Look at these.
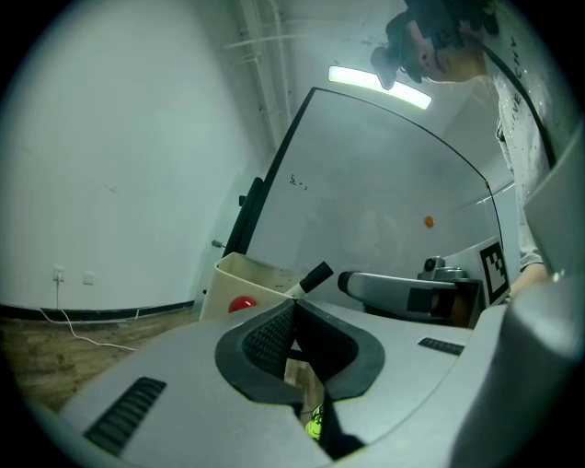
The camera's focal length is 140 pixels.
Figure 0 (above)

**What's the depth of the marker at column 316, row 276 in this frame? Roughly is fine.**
160 mm.

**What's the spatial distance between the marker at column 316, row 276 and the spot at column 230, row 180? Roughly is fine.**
2191 mm.

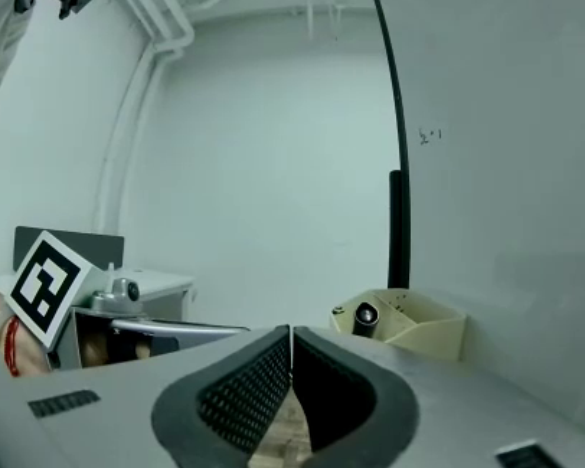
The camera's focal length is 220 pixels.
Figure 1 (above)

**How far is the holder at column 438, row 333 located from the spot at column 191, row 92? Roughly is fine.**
2348 mm.

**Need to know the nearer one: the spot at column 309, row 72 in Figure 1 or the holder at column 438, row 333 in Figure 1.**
The holder at column 438, row 333 in Figure 1.

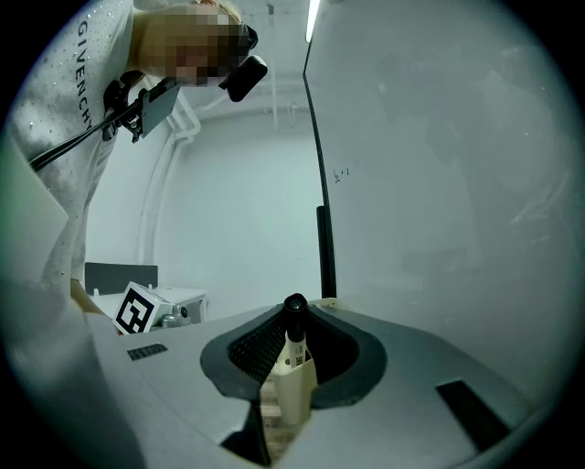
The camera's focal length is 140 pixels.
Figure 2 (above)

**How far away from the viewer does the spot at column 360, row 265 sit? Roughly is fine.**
154 mm.

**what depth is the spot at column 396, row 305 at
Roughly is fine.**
96 mm.

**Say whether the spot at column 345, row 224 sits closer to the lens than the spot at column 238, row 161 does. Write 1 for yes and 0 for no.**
1

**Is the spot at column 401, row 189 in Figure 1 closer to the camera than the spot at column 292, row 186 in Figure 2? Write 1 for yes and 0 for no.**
1

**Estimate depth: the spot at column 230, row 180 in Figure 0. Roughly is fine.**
1924 mm.

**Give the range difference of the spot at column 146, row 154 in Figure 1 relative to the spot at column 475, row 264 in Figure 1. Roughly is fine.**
1571 mm.

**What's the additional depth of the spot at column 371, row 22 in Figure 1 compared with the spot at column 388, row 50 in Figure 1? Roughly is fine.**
1272 mm.

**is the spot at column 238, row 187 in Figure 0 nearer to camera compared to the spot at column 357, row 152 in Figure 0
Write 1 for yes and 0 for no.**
0

